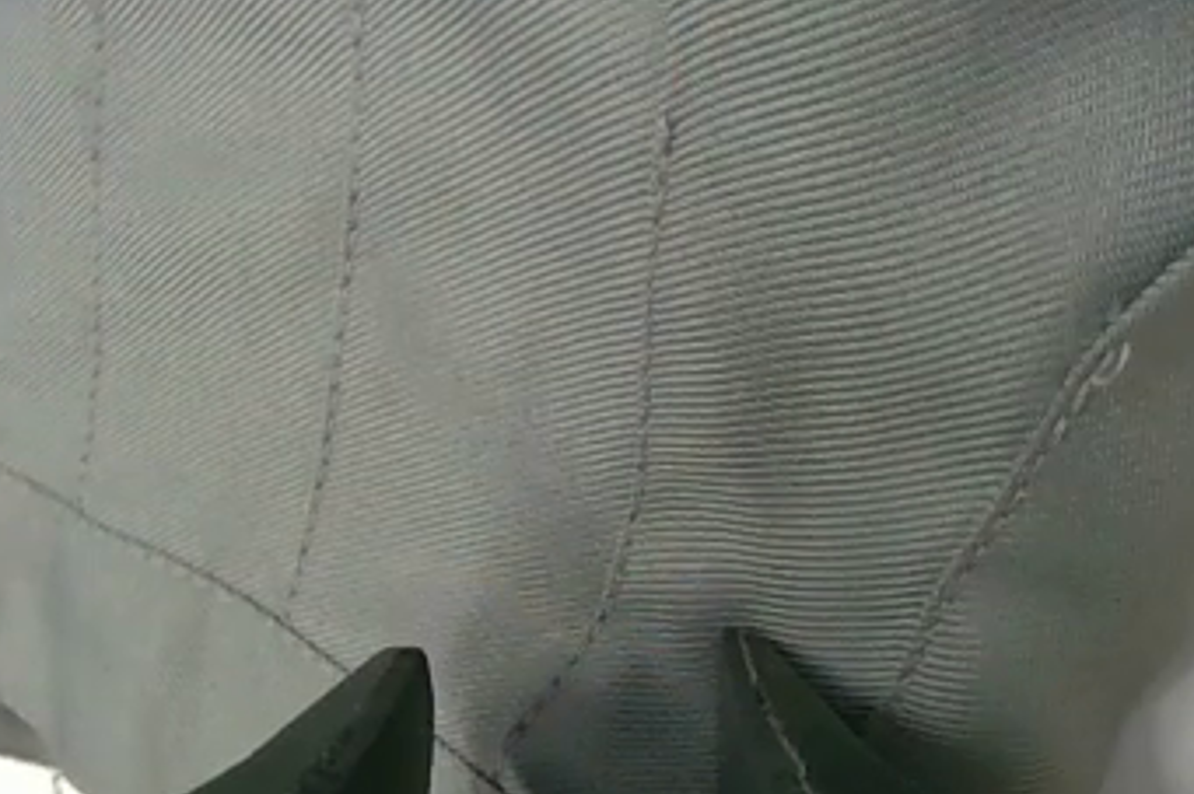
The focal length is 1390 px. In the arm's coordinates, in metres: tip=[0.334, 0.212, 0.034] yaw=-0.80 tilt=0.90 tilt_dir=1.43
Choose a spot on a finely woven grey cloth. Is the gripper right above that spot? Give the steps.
Finely woven grey cloth: pixel (628, 152)
Going straight down, the gripper lands at: (574, 674)
Error right in the image ≈ 0.019 m
Error up in the image ≈ 0.054 m
Image right, in the arm's axes = (cos(yaw), sin(yaw)) = (cos(-0.80), sin(-0.80)) = (0.697, -0.717)
Image up, in the arm's axes = (-sin(yaw), cos(yaw)) = (0.717, 0.697)
Move = error right · image right + error up · image up = 0.019 · (0.697, -0.717) + 0.054 · (0.717, 0.697) = (0.052, 0.024) m
New position = tip + move = (0.334, 0.212) + (0.052, 0.024) = (0.386, 0.236) m
Length of the move = √(0.052² + 0.024²) = 0.057 m
Lined up (within 0.02 m)? 0.057 ≥ 0.02, so no
